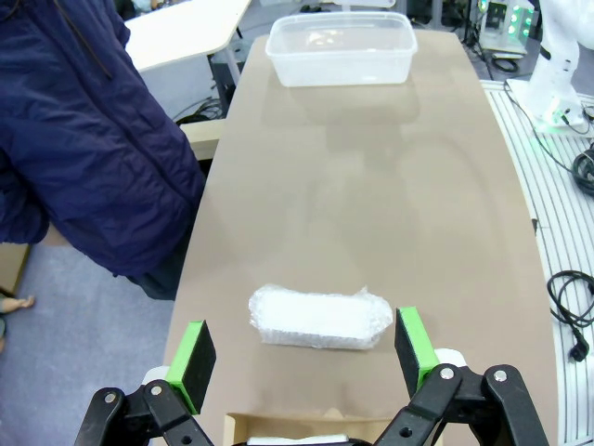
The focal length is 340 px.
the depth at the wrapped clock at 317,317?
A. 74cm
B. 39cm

B

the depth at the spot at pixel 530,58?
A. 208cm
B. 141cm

A

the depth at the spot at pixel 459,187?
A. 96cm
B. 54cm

B

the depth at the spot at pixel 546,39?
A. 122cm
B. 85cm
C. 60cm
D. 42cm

C

